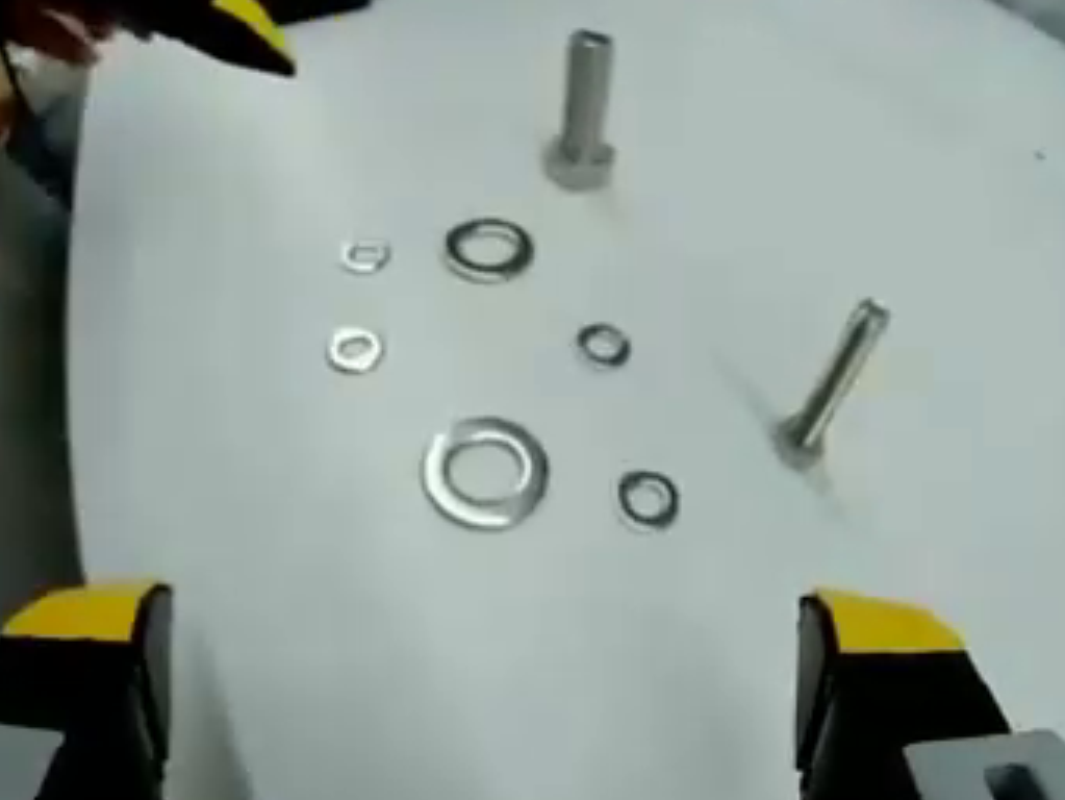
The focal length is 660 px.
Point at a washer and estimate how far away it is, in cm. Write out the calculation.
Position in the image: (501, 435)
Edges: (423, 473), (548, 473)
Size in the image = 548 - 423 = 125 px
Actual size ≈ 3.6 cm
Depth = focal length * actual size / size in the image = 660 * 3.6 / 125 = 19.0 cm
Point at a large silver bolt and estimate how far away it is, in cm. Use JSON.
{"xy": [797, 439], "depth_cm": 18.5}
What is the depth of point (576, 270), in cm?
24.7
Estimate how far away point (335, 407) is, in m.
0.204
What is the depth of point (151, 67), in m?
0.418
